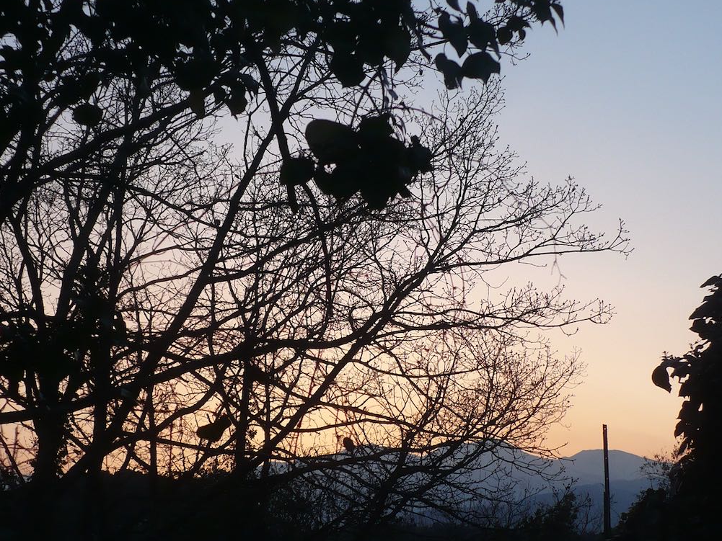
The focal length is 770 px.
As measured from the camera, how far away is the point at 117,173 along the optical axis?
20.6 feet

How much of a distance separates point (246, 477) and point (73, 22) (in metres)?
3.42

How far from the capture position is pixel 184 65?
369 centimetres

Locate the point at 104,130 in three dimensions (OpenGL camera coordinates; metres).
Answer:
(-2.41, 1.32, -7.16)

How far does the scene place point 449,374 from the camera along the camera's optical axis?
770 cm

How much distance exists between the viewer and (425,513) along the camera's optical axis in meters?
6.92

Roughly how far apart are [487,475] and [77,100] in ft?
17.7

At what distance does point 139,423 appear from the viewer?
6381 mm

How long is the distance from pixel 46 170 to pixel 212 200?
92.9 inches

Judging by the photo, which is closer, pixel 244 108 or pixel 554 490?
pixel 244 108

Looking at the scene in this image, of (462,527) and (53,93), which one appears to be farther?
(462,527)

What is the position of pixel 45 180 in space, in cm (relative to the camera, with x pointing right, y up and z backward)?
(-232, 66, -559)

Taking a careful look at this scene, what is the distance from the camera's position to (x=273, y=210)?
21.3 ft

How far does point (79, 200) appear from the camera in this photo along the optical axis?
8017 mm

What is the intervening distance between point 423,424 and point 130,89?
3.97m

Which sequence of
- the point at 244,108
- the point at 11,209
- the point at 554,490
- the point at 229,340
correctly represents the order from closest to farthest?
the point at 244,108 → the point at 11,209 → the point at 229,340 → the point at 554,490

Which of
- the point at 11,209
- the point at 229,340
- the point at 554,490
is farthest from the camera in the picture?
the point at 554,490

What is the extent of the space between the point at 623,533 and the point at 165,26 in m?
7.67

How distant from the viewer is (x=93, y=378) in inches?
191

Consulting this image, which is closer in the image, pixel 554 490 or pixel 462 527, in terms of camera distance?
pixel 462 527

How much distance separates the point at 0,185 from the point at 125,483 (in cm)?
244

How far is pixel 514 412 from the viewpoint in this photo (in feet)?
25.4

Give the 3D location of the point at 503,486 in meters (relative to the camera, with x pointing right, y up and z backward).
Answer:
(1.41, -2.16, -7.74)
